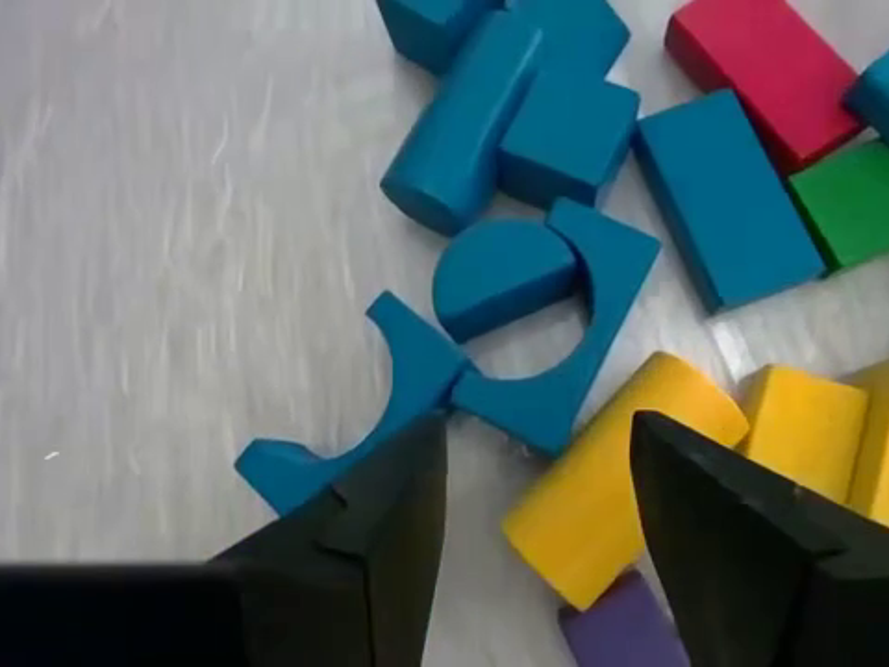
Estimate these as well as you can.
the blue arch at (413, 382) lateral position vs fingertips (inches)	left 1.1
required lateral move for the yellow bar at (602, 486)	right
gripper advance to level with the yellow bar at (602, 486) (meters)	0.023
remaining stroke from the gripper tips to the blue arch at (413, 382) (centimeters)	3.9
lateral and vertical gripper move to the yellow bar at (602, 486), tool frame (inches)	right 0.7, down 1.1
